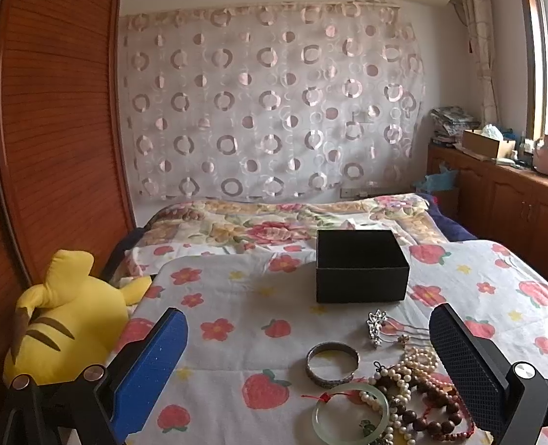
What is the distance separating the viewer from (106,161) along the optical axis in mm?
1092

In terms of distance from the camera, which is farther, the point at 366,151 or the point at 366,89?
the point at 366,151

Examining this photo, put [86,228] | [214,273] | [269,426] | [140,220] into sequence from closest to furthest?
[269,426]
[214,273]
[86,228]
[140,220]

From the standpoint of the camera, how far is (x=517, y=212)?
1.243 m

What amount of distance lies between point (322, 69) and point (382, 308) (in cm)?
198.0

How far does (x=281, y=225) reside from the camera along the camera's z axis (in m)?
1.350

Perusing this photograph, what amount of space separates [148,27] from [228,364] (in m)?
2.327

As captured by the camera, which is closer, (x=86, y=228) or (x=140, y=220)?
(x=86, y=228)

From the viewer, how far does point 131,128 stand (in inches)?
79.37

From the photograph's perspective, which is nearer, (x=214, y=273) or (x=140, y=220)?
(x=214, y=273)

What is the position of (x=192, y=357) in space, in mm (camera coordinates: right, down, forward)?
(-100, 157, 319)

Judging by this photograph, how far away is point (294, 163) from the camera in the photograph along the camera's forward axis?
2.189 meters

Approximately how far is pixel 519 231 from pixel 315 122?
1.550 meters

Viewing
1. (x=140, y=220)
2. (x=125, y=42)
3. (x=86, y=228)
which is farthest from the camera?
(x=140, y=220)

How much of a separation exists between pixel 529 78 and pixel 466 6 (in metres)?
0.779

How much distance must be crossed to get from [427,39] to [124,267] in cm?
250.4

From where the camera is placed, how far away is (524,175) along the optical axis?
3.878 ft

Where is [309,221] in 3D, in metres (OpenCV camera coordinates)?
(0.161, -0.003, 1.352)

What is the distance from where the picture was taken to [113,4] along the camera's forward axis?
90.5 cm

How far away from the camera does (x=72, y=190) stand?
84.8 cm

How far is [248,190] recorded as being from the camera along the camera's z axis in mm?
2248

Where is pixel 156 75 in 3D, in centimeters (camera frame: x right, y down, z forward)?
(-88.5, -105.9, 188.6)

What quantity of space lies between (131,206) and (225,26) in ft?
4.662
